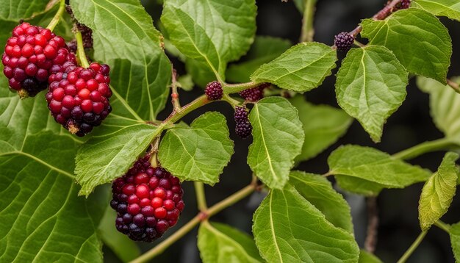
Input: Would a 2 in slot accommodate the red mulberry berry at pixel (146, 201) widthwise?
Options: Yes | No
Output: Yes
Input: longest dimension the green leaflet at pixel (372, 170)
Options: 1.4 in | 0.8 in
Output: 1.4 in
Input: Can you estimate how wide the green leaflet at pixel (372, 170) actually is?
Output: 0.7 in
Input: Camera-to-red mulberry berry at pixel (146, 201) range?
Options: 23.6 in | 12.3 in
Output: 12.3 in
